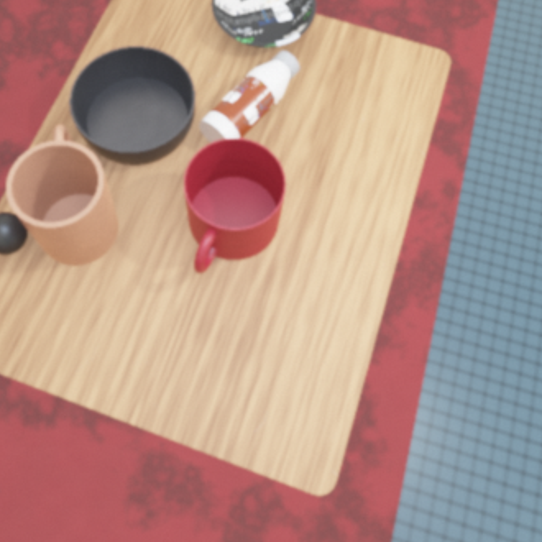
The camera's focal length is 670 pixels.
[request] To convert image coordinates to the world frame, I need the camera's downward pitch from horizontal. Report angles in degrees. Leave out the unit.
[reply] 71
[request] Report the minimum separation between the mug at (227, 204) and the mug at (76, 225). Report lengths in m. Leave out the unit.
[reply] 0.069
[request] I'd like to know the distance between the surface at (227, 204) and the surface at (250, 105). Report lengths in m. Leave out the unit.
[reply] 0.106
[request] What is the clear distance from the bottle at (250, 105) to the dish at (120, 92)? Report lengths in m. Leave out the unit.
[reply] 0.007
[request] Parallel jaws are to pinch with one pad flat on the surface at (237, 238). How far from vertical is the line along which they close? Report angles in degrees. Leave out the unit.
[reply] 90
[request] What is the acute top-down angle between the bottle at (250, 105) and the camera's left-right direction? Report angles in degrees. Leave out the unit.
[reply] 51
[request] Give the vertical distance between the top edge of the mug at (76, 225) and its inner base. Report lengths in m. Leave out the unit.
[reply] 0.100
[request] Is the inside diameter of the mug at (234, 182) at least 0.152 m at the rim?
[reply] No.
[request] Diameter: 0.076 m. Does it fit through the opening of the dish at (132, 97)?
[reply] Yes.
